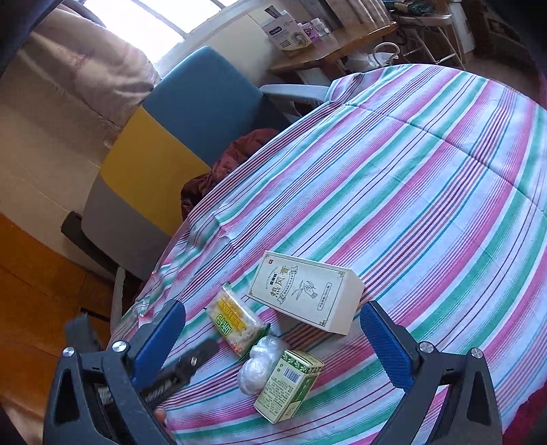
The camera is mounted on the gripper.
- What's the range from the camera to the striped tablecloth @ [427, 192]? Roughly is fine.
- Approximately 18 centimeters.
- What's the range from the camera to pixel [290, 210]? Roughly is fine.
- Approximately 29 centimeters.
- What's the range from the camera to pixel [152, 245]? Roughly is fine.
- Approximately 93 centimeters.
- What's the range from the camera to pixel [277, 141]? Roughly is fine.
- Approximately 40 centimeters.
